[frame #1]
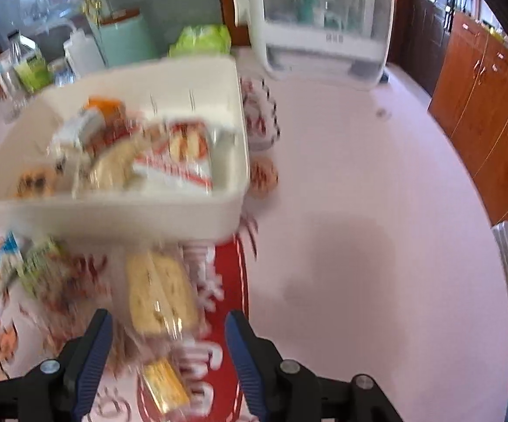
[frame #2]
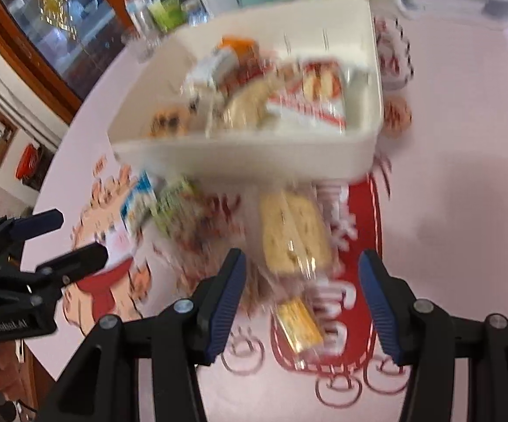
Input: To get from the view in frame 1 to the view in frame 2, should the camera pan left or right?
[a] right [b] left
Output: b
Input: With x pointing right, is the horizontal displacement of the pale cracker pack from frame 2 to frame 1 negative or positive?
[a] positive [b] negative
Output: b
